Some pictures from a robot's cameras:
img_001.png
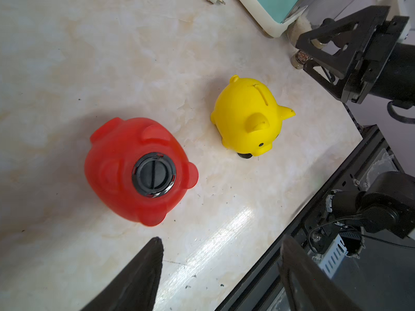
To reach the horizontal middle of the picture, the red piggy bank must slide right.
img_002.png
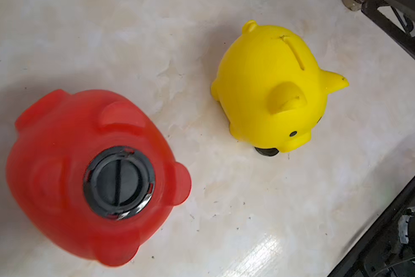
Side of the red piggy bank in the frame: left.
